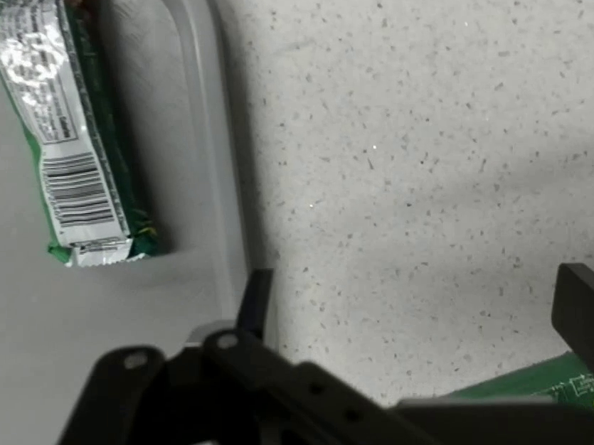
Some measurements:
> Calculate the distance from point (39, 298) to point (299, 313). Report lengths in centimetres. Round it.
~13 cm
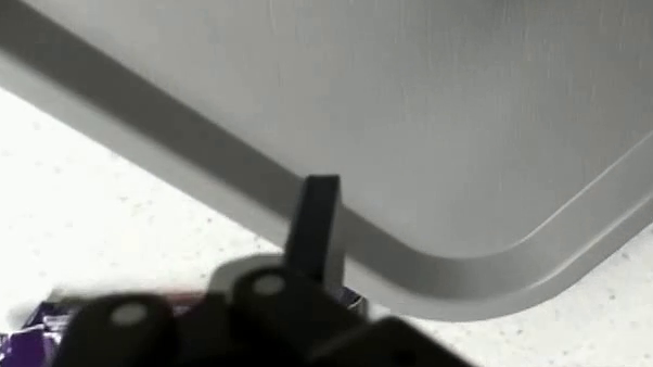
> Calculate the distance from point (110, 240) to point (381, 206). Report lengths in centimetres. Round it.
~10 cm
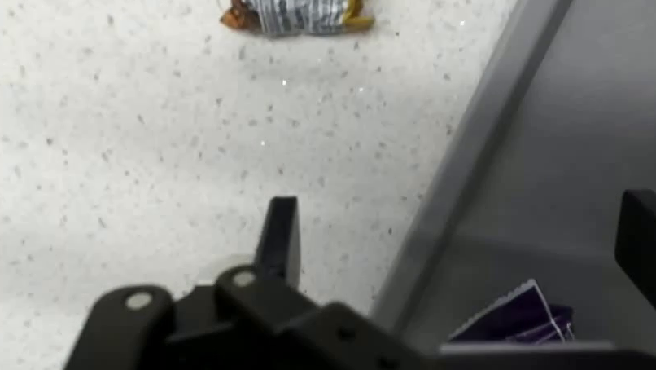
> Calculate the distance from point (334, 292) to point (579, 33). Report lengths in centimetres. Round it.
~14 cm
